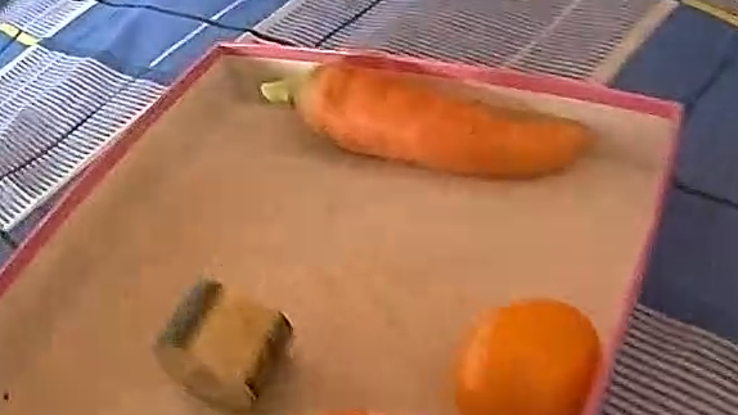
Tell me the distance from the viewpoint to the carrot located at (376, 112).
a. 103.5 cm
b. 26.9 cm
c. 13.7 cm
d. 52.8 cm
b
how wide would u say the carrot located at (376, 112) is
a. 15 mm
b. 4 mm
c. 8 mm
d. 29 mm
d
